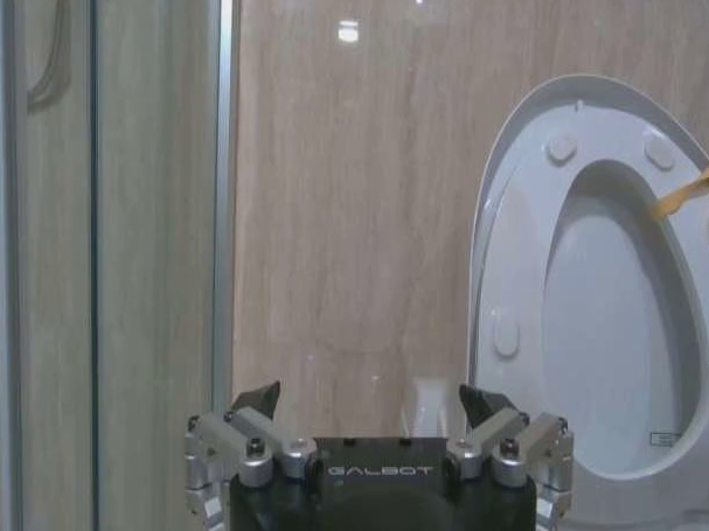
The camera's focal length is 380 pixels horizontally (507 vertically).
For this image, is the point at 388,283 less than 0.5 m away from the camera?

No

Determine whether the point at 279,158 is positioned farther from the camera than the point at 570,103.

Yes

From the camera, how far is the point at 401,379?

0.801 m

What's the camera depth reading for the point at 400,330?

0.799 m

